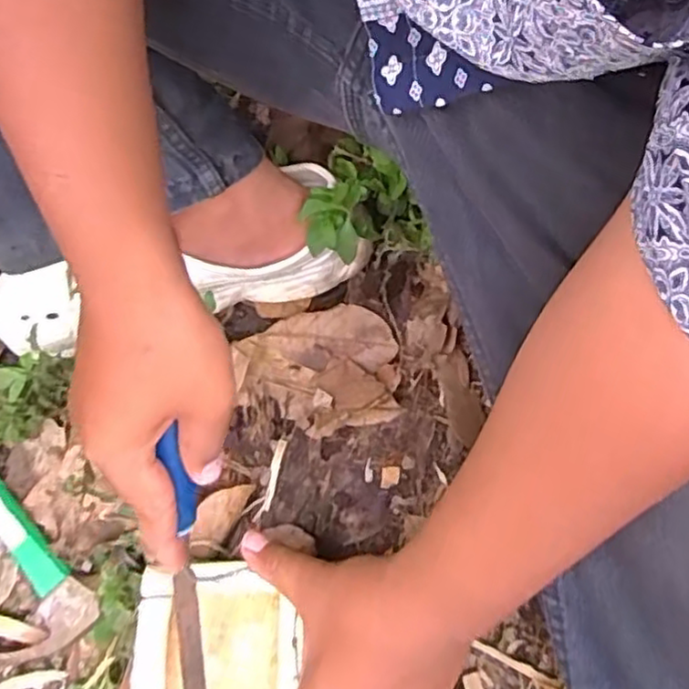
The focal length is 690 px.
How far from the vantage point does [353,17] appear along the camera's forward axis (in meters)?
0.316

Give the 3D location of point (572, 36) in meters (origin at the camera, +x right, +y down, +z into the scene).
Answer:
(0.067, -0.089, 0.179)

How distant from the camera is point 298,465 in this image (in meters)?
0.514

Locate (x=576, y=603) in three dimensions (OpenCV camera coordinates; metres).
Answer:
(0.114, 0.119, 0.348)

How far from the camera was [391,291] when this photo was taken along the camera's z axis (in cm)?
53.7

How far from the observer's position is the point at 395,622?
1.175 feet

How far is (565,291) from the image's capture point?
278 millimetres

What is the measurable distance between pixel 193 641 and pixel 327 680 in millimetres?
88

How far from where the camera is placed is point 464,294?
34.6cm

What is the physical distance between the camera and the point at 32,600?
0.517 m

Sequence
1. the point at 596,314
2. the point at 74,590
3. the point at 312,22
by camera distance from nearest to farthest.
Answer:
the point at 596,314 → the point at 312,22 → the point at 74,590

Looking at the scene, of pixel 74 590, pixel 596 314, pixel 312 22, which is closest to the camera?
pixel 596 314

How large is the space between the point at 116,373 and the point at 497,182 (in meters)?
0.192

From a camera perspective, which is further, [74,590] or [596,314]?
[74,590]

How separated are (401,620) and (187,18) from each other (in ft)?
1.040

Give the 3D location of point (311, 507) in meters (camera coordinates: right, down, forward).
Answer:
(-0.017, 0.105, 0.513)

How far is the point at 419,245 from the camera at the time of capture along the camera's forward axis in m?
0.523

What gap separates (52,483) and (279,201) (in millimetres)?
247

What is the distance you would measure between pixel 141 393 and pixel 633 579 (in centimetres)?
23.4

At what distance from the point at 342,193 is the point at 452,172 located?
0.157m

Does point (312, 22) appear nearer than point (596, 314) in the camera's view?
No

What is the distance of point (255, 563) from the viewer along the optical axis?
446mm

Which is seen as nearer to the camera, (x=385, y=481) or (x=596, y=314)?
(x=596, y=314)
